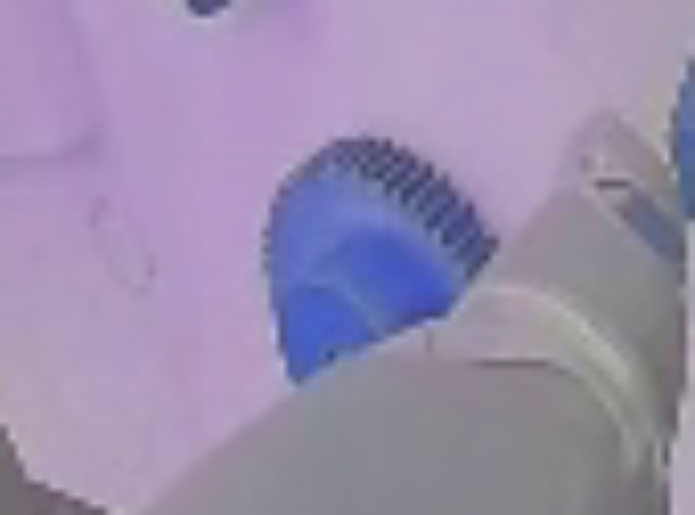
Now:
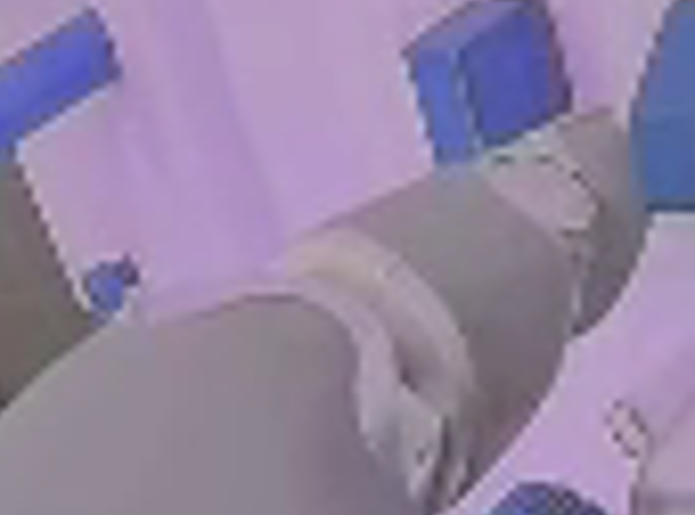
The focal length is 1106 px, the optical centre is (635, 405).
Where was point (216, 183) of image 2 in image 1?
out of view
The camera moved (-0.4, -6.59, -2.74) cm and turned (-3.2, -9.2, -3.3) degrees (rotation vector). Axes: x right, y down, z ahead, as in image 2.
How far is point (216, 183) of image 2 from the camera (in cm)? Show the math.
In image 1: out of view, so can't triangulate
Depth by eye ≈ 25.3 cm
